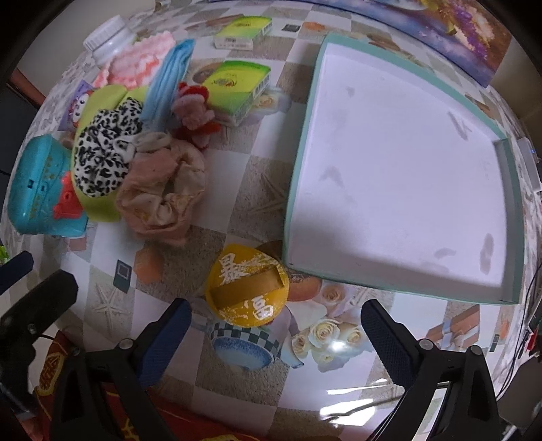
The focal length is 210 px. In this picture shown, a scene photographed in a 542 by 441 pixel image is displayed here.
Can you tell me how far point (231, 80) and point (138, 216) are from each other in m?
0.13

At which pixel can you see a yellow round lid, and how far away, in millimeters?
(247,288), 124 millimeters

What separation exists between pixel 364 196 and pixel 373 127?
0.07 m

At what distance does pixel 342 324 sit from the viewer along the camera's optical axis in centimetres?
13.8

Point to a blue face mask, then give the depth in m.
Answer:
(169, 78), 0.105 m

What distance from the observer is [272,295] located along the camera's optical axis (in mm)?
124

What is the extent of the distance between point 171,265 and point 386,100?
0.814 feet

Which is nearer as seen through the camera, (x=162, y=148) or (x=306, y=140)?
(x=162, y=148)

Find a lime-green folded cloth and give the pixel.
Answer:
(102,204)

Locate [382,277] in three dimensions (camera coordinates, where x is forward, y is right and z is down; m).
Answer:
(0.140, 0.081, 0.029)

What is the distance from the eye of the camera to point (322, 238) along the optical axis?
14.2cm

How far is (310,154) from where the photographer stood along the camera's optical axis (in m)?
0.15

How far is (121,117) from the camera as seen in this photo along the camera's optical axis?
0.12m

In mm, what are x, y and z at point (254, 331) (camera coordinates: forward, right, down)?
(138, -14, 66)

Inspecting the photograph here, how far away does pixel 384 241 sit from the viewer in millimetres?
142

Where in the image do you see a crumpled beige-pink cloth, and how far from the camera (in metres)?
[163,200], 0.124 metres

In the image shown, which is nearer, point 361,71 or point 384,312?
point 384,312

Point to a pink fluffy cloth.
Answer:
[139, 61]

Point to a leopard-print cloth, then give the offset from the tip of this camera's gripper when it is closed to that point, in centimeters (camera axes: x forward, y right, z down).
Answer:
[105, 153], offset (-1.9, -13.1, -10.2)

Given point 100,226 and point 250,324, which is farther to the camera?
point 100,226

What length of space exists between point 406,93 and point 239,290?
25.8cm

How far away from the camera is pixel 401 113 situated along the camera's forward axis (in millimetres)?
151

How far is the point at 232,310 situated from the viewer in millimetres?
122
